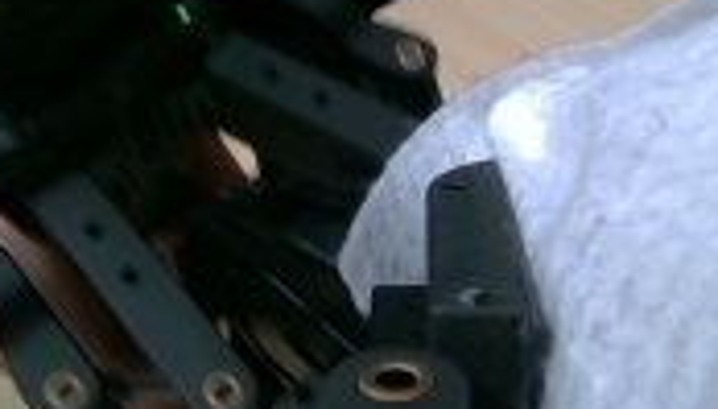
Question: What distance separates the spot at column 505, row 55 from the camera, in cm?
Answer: Roughly 41.7 cm.

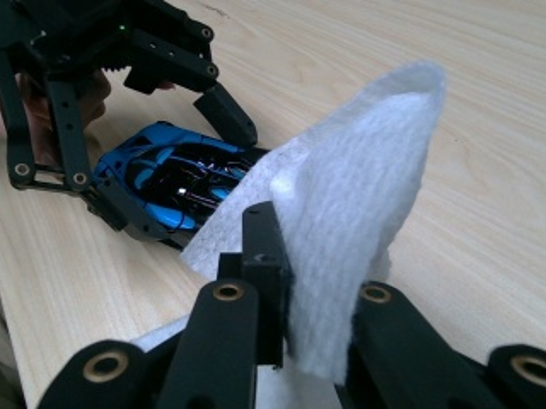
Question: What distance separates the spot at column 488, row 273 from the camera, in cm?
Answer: Roughly 16.9 cm.

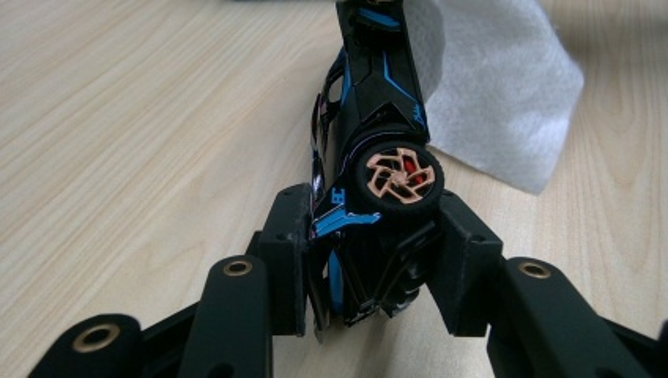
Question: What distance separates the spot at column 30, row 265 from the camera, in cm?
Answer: Roughly 14.3 cm.

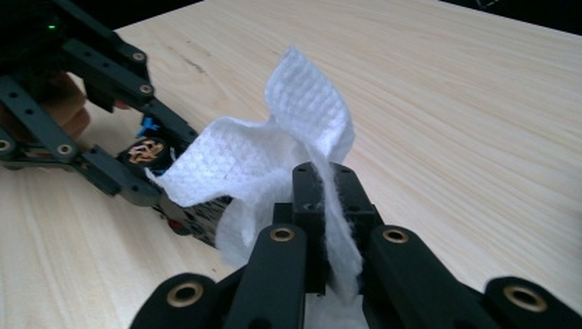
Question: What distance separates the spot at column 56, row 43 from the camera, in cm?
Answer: Roughly 15.7 cm.

